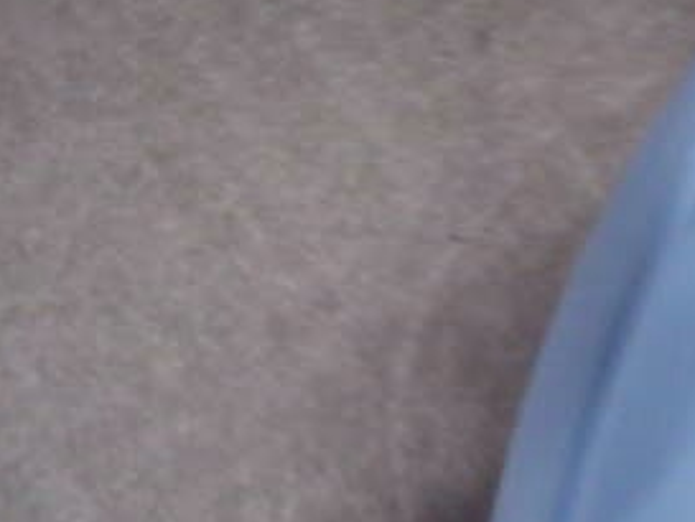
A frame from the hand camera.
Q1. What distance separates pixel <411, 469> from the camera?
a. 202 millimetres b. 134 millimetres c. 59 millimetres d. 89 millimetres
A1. a

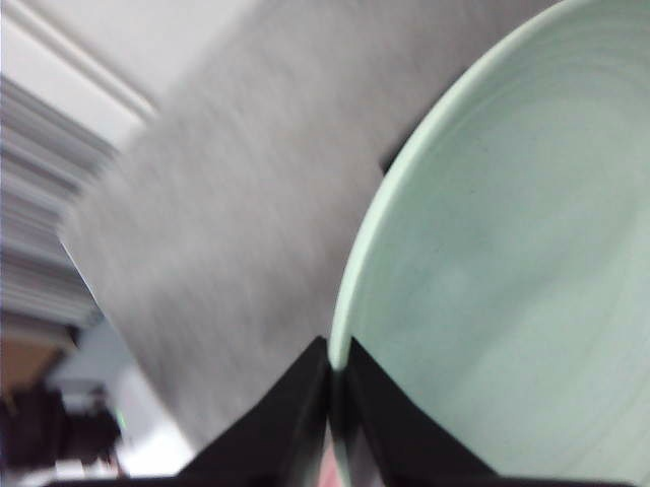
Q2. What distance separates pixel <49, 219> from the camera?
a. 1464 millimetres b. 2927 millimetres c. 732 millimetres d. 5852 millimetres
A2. a

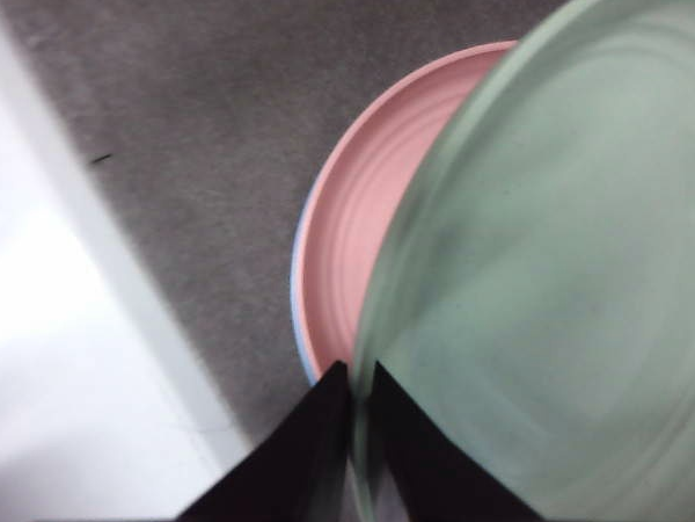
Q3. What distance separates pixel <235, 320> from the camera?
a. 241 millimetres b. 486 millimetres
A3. a

